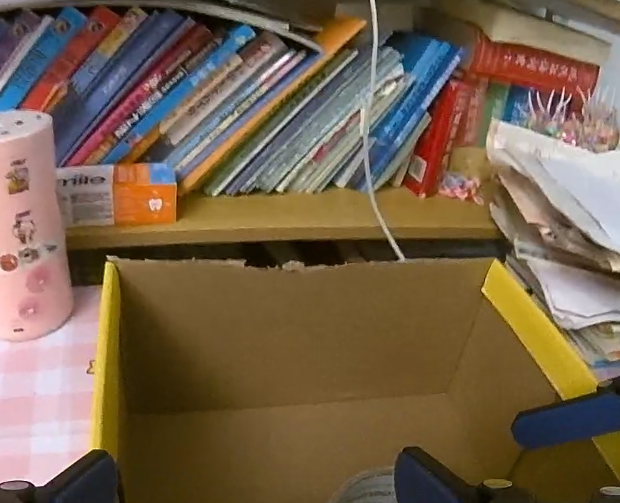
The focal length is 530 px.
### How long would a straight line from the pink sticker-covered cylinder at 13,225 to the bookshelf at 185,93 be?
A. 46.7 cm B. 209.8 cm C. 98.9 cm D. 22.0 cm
D

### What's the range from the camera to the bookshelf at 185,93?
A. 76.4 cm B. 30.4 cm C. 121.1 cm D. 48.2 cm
D

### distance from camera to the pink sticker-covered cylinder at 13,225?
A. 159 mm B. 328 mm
B

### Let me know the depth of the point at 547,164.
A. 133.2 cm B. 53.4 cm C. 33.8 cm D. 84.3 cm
B

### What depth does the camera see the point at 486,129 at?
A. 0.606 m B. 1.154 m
A

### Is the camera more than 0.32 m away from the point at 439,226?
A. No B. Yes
B

